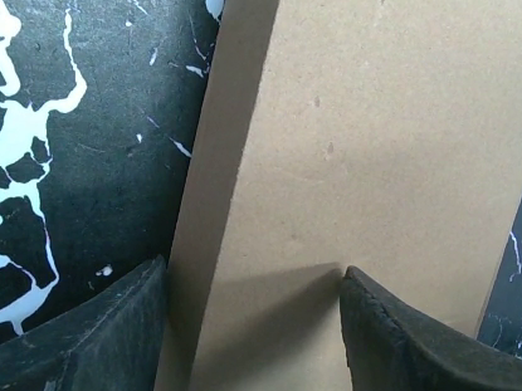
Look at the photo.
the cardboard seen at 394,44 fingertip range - 0.078 meters
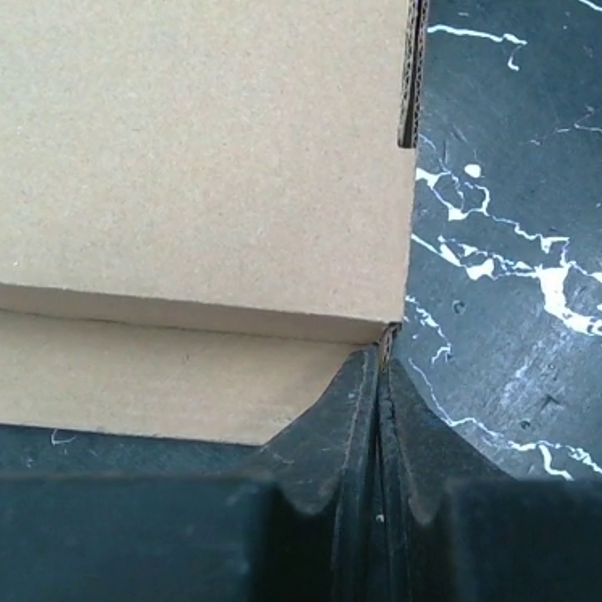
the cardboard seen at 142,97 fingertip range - 0.082 meters
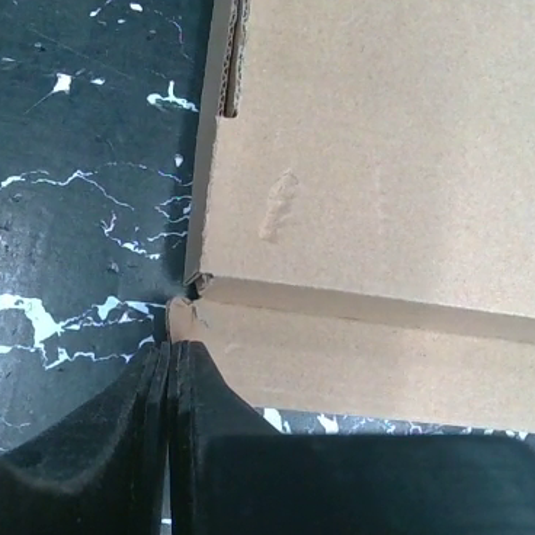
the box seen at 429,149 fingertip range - 0.089 meters
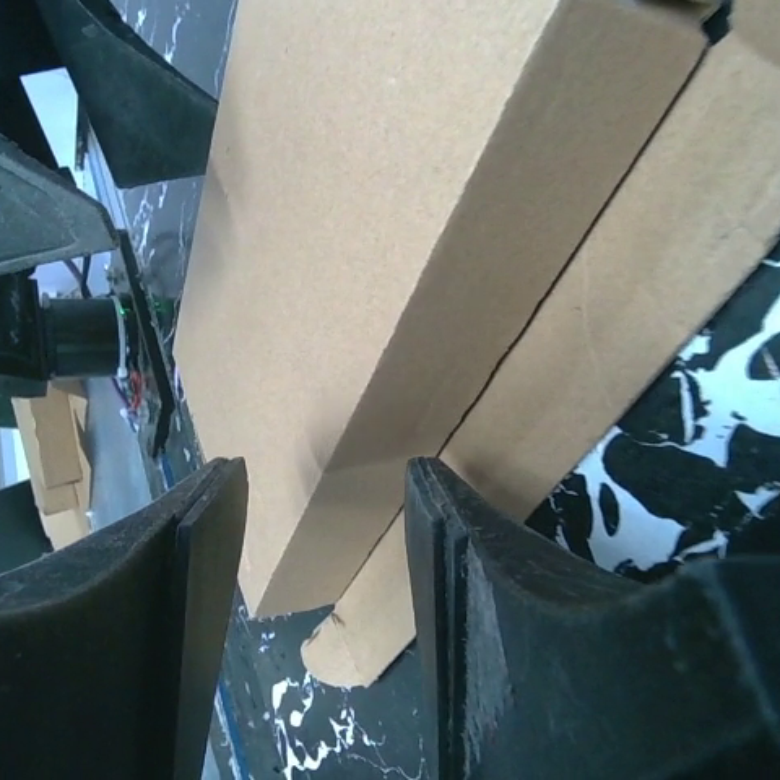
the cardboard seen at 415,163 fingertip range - 0.070 meters
